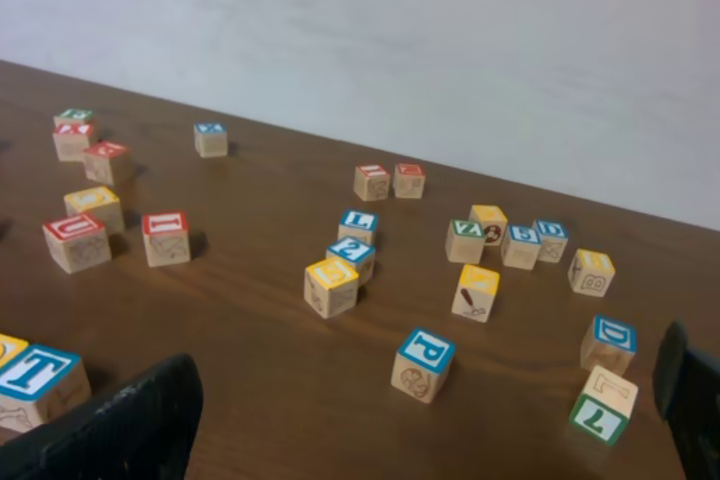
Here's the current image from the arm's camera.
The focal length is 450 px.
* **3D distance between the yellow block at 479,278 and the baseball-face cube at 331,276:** 117 mm
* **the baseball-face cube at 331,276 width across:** 39 mm
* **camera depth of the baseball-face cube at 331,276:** 335 mm
